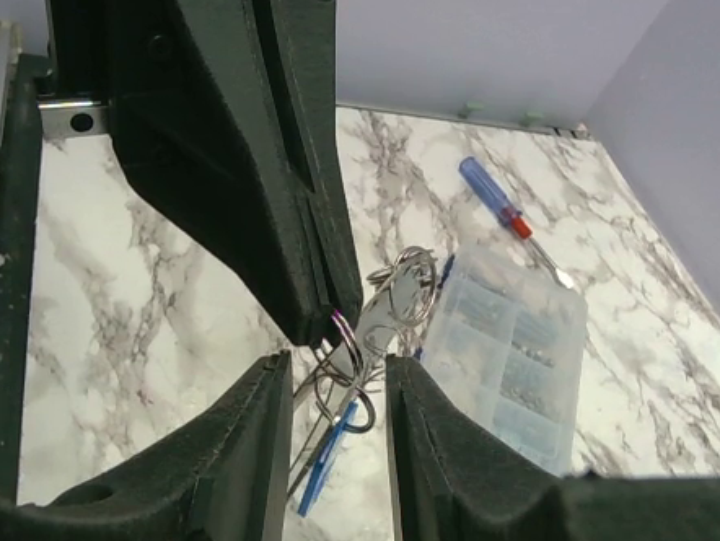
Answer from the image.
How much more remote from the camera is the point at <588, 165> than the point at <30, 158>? 298 mm
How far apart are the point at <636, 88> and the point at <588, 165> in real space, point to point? 126 mm
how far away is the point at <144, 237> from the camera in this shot 537 mm
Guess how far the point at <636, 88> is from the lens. 864 mm
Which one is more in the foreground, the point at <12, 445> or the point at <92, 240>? the point at <12, 445>
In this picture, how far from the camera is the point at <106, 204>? 548 mm
